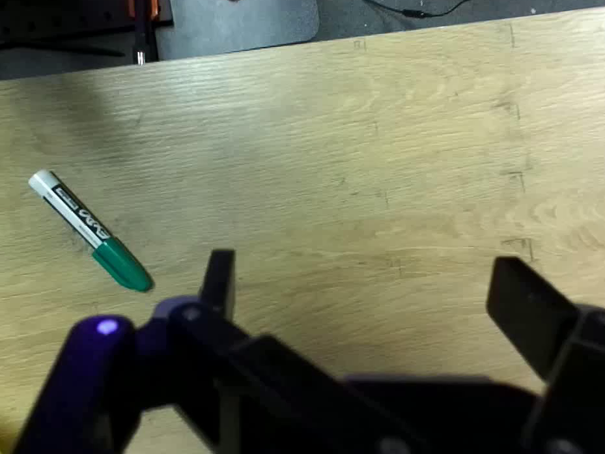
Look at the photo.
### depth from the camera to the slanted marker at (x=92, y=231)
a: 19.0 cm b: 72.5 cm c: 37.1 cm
c

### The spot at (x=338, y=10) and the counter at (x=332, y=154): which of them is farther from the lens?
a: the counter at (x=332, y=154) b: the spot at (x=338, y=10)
b

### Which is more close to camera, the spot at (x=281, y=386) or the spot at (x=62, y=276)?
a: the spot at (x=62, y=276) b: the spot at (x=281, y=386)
b

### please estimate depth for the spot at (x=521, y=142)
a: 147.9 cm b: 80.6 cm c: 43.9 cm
c

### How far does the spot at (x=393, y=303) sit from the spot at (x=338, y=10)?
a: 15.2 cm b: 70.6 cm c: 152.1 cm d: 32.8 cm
d

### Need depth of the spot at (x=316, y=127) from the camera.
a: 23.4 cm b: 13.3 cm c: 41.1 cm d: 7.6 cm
c

